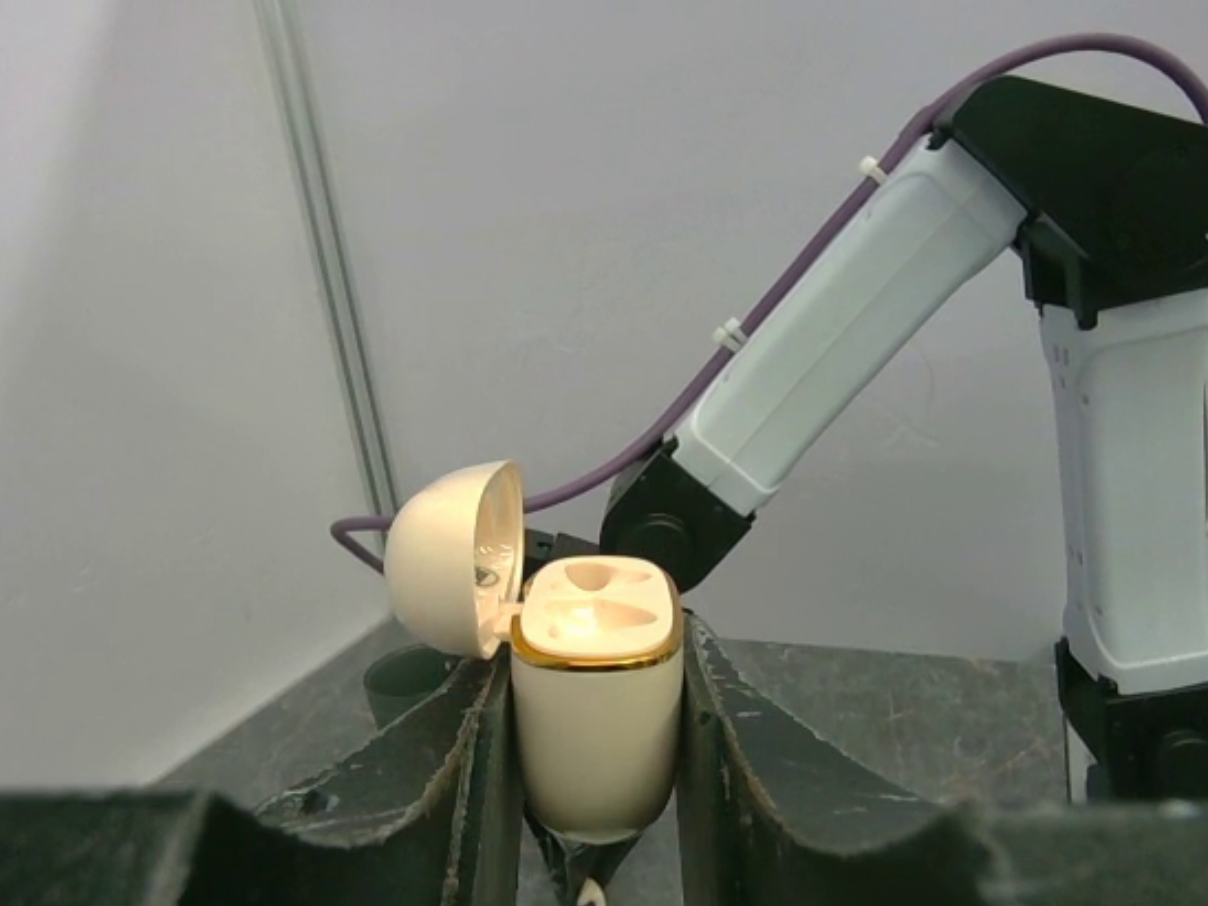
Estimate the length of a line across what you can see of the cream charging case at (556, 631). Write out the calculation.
Actual size ≈ 5.0 cm
Opposite edges: (448, 477), (669, 791)
Size in the image = √((669 - 448)² + (791 - 477)²) = 384 px
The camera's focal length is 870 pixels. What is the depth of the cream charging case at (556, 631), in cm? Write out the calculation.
Distance = focal length · actual size / size in the image = 870 · 5.0 / 384 = 11.3 cm
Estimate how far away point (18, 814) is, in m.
0.03
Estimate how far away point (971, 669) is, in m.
0.74
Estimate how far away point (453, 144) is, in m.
0.84
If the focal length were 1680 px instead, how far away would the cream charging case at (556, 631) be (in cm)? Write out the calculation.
Distance = focal length · actual size / size in the image = 1680 · 5.0 / 384 = 21.9 cm
